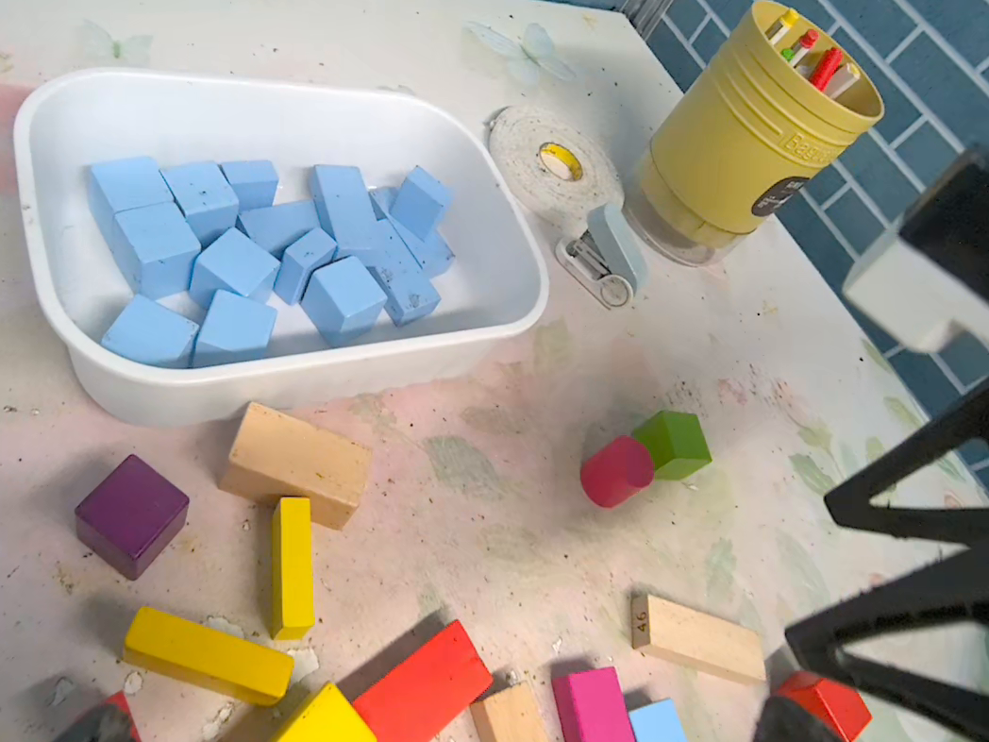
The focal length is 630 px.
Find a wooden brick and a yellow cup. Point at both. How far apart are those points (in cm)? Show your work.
Wooden brick: pixel (287, 459), depth ≈ 27.4 cm
Yellow cup: pixel (753, 132), depth ≈ 43.7 cm
Offset in the image plane ≈ 33.7 cm
Depth offset = 43.7 - 27.4 = 16.3 cm
Straight-line distance = sqrt(offset in the image plane^2 + depth offset^2) = sqrt(33.7^2 + 16.3^2) = 37.4 cm
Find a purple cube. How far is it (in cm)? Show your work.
Pixel: (130, 514)
Edge pixels: (98, 485), (164, 545)
Span in the image = sqrt((164 - 98)^2 + (545 - 485)^2) = 89 px
True span ≈ 3.3 cm
Distance from the camera = focal length * true span / span in the image = 630 * 3.3 / 89 = 23.4 cm
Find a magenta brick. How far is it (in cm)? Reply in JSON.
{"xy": [589, 695], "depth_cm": 28.8}
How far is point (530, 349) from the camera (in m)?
0.410
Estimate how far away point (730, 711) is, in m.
0.334
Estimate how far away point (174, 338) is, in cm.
28.0
